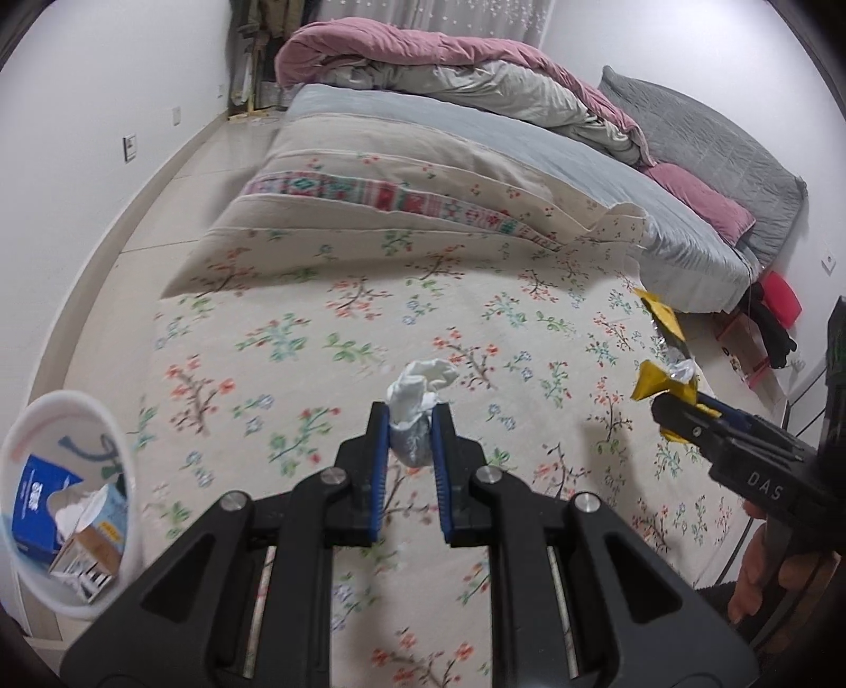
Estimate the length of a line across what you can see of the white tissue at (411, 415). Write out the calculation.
True size ≈ 4.2 cm
Edges: (398, 459), (429, 360)
Size in pixels = sqrt((429 - 398)^2 + (459 - 360)^2) = 104 px
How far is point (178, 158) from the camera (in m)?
1.051
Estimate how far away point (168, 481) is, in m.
0.136
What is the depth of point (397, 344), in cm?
24.4
